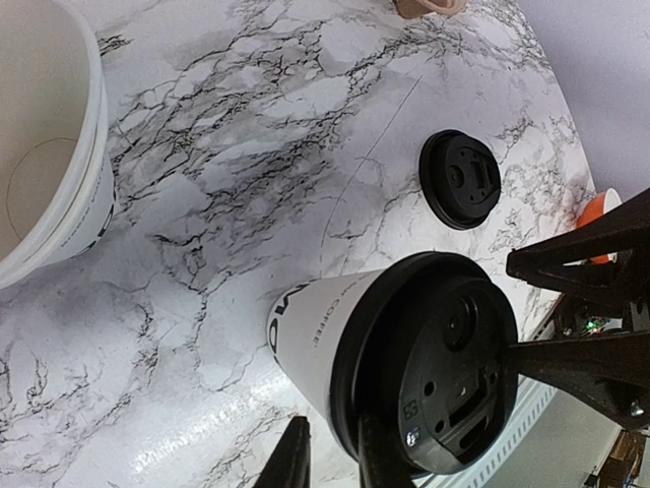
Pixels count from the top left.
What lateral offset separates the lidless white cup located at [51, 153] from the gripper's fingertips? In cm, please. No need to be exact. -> 17 centimeters to the left
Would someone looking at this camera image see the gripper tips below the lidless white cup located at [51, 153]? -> Yes
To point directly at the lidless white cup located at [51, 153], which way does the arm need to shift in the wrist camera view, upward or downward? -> Up
